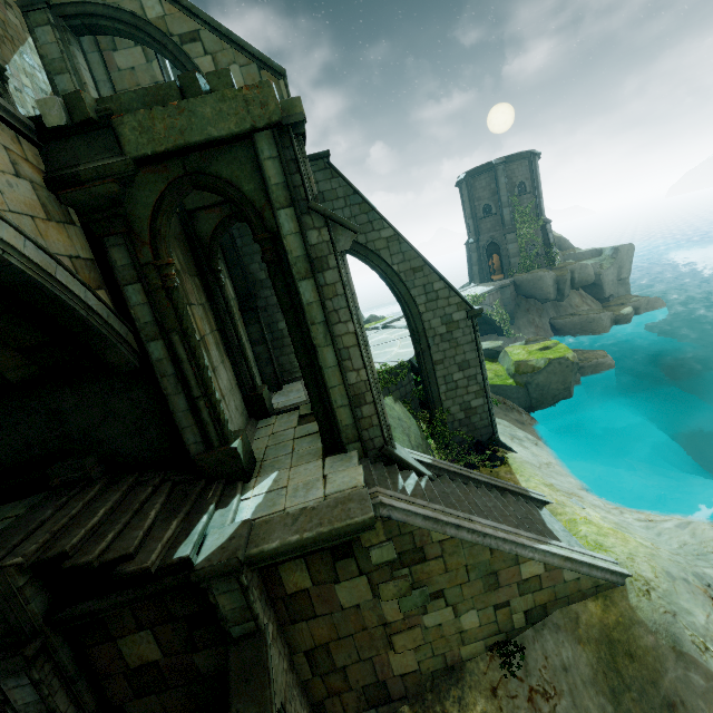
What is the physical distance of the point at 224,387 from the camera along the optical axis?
10.5 meters

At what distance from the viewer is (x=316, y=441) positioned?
31.1 feet

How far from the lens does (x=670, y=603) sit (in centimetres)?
720

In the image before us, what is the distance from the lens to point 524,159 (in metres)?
29.7

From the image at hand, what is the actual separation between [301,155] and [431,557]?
8.37m

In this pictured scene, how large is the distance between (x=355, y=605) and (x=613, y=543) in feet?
21.0

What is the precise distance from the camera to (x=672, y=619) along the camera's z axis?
22.6ft

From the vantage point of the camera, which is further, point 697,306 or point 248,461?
point 697,306

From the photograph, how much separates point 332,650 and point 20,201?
9.77 meters

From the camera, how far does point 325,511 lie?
643 centimetres

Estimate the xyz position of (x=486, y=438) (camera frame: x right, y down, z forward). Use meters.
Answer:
(4.87, 3.07, 13.37)

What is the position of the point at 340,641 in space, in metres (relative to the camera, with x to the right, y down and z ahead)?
(-0.31, 5.55, 6.95)

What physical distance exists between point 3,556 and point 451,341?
465 inches

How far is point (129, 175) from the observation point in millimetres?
6781

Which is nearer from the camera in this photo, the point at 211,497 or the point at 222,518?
the point at 222,518

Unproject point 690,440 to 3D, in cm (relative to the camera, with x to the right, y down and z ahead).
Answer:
(1872, 472, 2000)

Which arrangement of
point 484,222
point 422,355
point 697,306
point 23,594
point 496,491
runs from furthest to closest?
point 697,306 → point 484,222 → point 422,355 → point 496,491 → point 23,594

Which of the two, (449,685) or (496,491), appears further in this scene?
(496,491)

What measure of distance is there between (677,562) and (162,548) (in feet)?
36.1

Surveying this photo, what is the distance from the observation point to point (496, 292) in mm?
28422

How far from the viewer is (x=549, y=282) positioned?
2861 centimetres

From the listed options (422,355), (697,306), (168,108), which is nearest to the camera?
(168,108)

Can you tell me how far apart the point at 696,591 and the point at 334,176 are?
13532 mm
